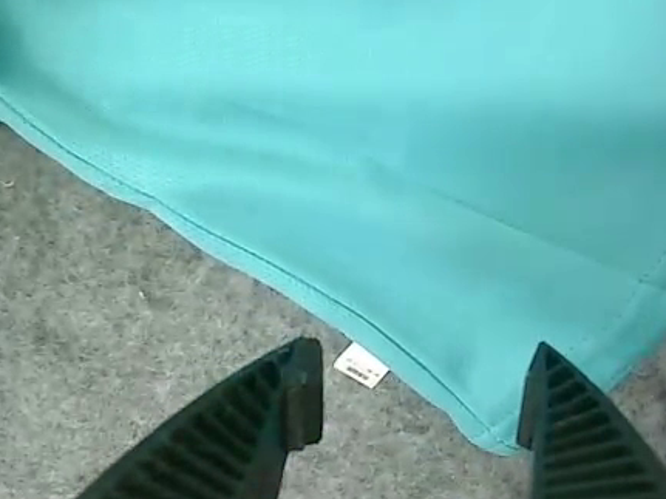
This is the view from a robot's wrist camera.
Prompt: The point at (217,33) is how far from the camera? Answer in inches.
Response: 7 inches

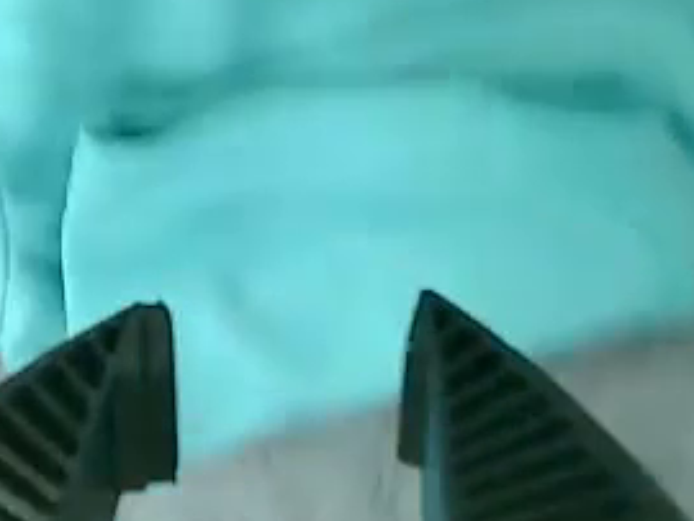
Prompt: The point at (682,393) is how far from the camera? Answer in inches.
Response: 9 inches

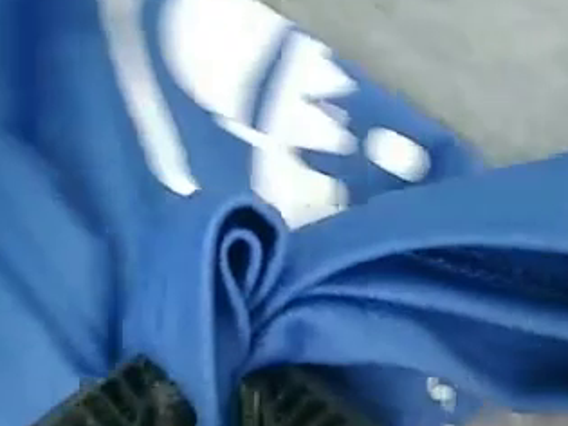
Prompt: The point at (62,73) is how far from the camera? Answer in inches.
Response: 7 inches

